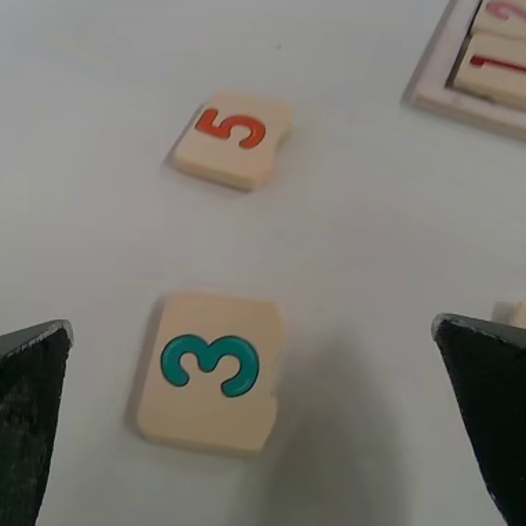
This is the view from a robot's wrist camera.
Input: Any idea how wide the tile @ 208,400 is?
(A) 28 mm
(B) 49 mm
Output: A
Input: the depth at the tile @ 208,400?
(A) 44 mm
(B) 178 mm
(C) 70 mm
(D) 112 mm
Output: D
